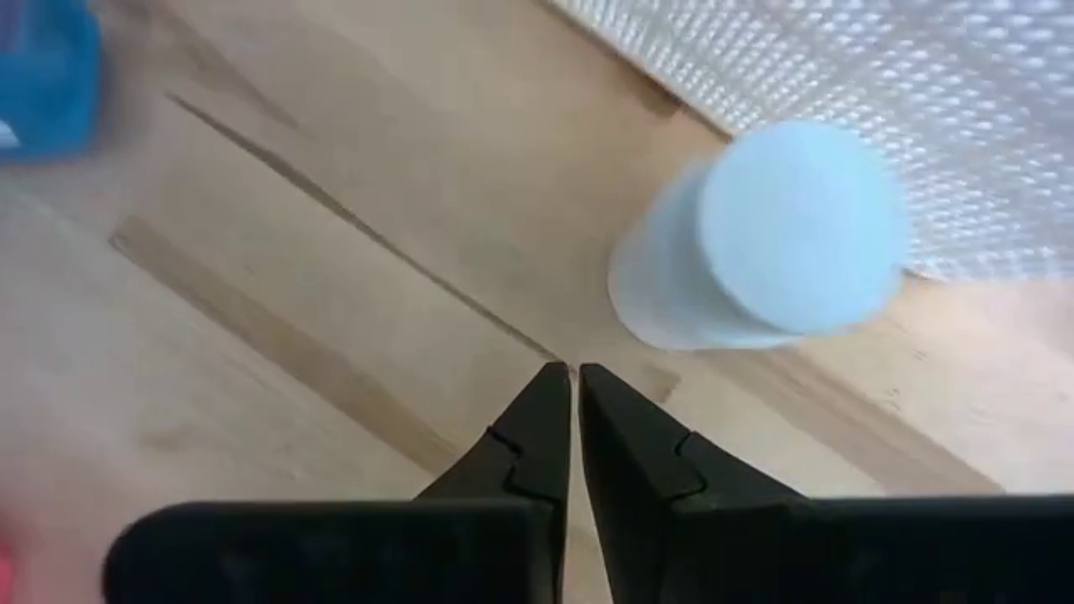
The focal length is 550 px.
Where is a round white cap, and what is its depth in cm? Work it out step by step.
Location: (802, 220)
Endpoints: (698, 228), (908, 228)
Size in pixels = 908 − 698 = 210 px
Actual size ≈ 3.4 cm
Distance = focal length × actual size / size in pixels = 550 × 3.4 / 210 = 8.9 cm
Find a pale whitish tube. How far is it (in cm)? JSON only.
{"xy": [759, 260], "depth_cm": 8.7}
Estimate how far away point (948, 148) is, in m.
0.110
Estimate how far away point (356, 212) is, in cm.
15.6
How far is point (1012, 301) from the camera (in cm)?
16.1
